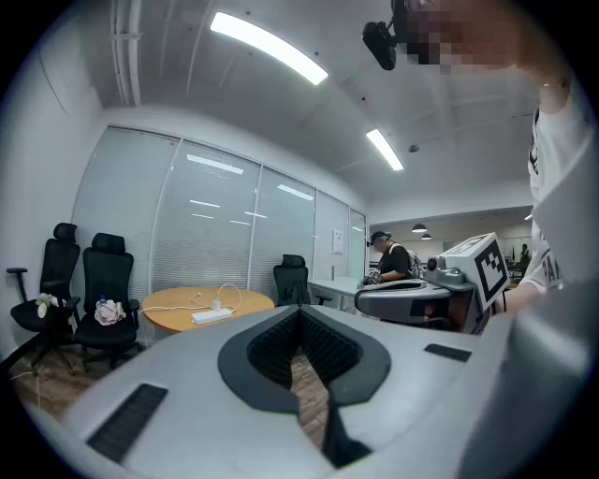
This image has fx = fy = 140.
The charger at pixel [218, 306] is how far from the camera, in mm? Depth: 714 mm.
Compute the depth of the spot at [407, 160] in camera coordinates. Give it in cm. About 239.3 cm from the camera.
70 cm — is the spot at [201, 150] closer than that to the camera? No
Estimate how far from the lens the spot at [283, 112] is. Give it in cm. The camera is 196.1 cm from the spot at [283, 112].
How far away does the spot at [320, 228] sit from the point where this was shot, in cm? Estimated at 246.6 cm.
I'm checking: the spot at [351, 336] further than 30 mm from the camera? Yes
